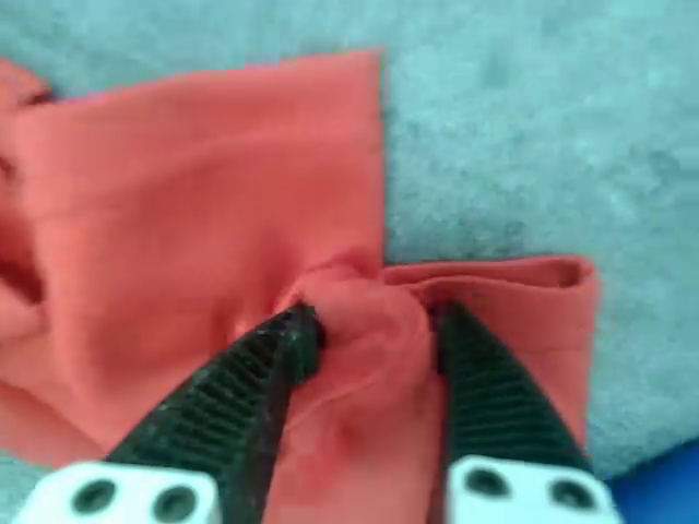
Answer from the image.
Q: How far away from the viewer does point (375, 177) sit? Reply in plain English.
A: Point (375, 177) sits about 106 millimeters away.
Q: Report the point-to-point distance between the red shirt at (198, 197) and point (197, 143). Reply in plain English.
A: I get 12 millimeters.
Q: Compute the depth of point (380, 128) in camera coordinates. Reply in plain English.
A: Around 102 millimeters.
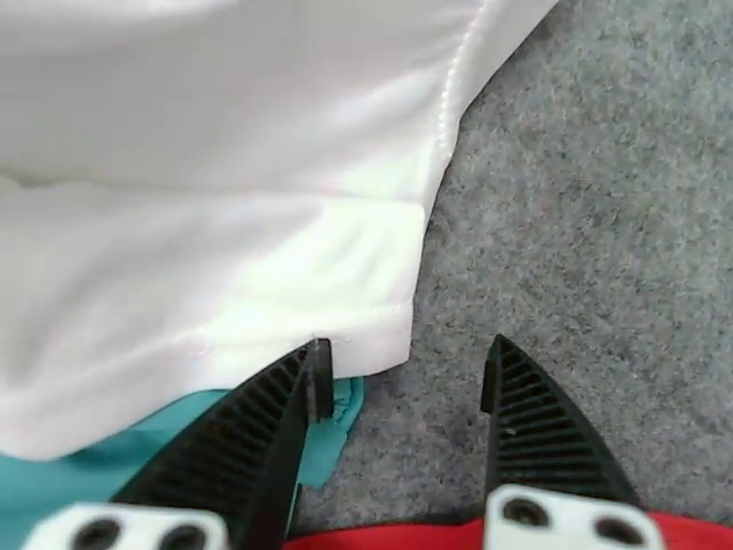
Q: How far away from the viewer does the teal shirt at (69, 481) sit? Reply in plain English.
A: The teal shirt at (69, 481) sits about 118 millimeters away.
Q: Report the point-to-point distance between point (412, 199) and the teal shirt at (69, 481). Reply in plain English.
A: I get 103 millimeters.
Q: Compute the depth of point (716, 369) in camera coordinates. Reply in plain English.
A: Around 168 millimeters.
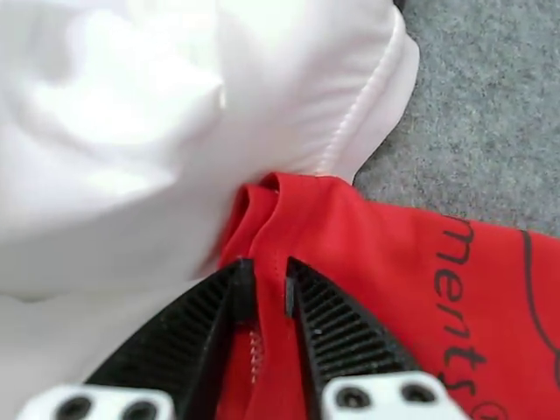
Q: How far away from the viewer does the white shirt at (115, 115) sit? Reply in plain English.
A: The white shirt at (115, 115) sits about 72 millimeters away.
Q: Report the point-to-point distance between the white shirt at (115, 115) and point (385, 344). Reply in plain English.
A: I get 73 millimeters.
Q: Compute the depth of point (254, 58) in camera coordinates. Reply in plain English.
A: Around 99 millimeters.
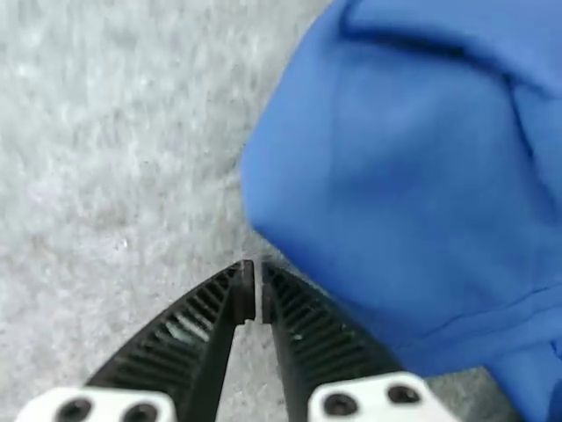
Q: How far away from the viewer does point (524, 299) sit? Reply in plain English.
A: Point (524, 299) sits about 134 millimeters away.
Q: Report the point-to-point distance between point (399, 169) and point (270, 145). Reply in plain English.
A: I get 40 millimeters.
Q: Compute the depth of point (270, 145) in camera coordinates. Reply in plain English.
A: Around 121 millimeters.
